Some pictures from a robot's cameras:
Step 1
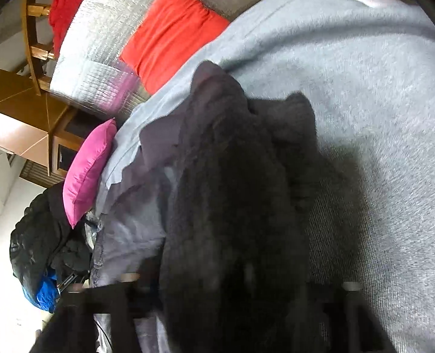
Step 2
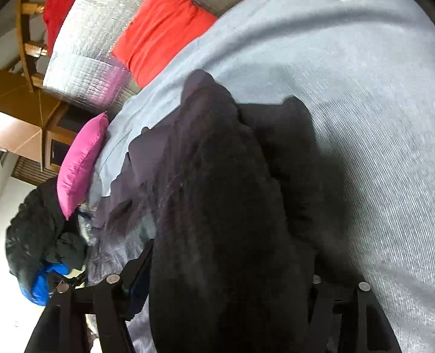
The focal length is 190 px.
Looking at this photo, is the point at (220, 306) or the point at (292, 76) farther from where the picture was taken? The point at (292, 76).
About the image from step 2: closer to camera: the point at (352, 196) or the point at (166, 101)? The point at (352, 196).
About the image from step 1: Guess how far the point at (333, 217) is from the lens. 90 millimeters.
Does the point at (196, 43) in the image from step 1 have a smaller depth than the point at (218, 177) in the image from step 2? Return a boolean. False
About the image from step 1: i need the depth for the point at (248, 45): 180 millimeters.
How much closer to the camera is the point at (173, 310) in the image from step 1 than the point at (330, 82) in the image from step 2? 48 millimeters.
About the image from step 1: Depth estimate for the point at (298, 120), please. 117 millimeters.
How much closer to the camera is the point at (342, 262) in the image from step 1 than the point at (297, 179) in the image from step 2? 30 millimeters.
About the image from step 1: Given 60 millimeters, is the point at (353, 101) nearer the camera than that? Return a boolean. False
